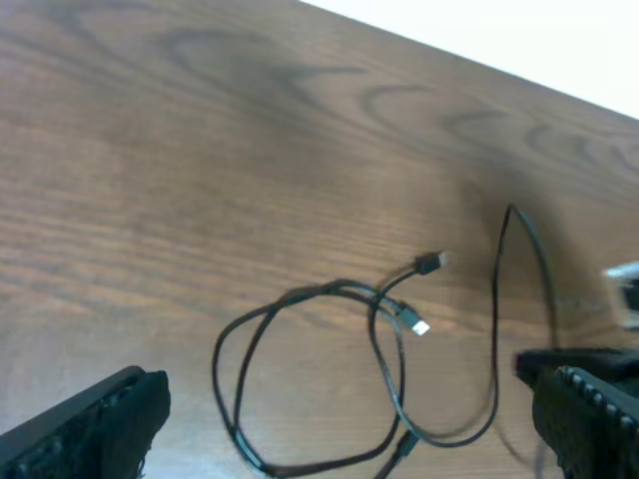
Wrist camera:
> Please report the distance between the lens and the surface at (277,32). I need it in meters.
0.455 m
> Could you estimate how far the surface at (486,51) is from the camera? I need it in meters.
0.529 m
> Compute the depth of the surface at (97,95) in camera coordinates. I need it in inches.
15.1 in
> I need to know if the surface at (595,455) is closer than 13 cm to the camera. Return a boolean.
True
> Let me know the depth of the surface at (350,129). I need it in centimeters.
45.8 cm
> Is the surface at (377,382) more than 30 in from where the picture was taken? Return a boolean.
False
